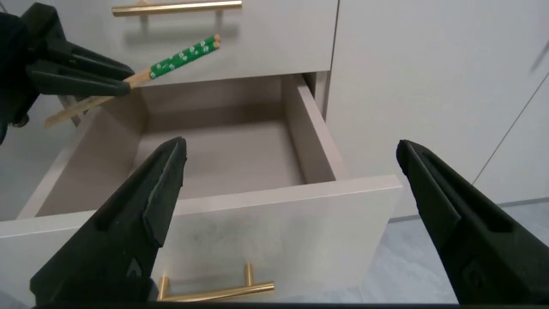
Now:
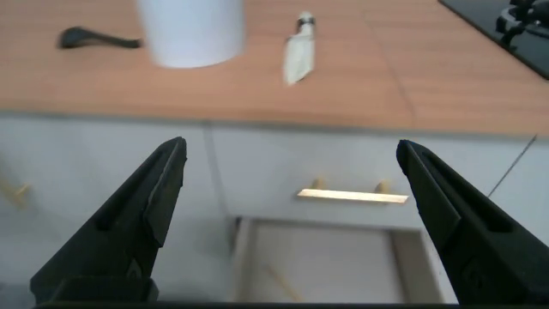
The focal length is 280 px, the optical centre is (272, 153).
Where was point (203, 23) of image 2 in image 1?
out of view
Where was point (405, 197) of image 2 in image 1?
[238, 2]
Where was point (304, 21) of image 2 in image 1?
out of view
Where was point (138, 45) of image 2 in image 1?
out of view
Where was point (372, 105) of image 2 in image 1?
out of view
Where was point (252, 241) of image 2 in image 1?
[107, 140]
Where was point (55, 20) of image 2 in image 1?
out of view
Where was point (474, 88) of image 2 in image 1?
out of view
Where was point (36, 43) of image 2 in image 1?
out of view
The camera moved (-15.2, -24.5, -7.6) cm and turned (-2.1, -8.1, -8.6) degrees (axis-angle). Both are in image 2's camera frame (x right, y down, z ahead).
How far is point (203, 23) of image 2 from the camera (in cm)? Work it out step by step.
Same point in image 1: out of view, so can't triangulate
Depth by eye: about 35.5 cm
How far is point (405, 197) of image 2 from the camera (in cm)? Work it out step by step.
Same point in image 1: (238, 2)
Lens distortion: small
Without the rotation = (238, 2) rotated by (2.1, 8.1, 8.6) degrees = (301, -12)
Shift in y = -12 - 197 = -209 px
Pixels from centre = -12 - 153 = -165 px
Depth = (focal length * move down - pixels from centre * move ahead) / shift = (280 * (-24.5) - (-165) * (-7.6)) / (-209) = (-6860 - 1254) / (-209) = -8114 / (-209) = 38.8 cm
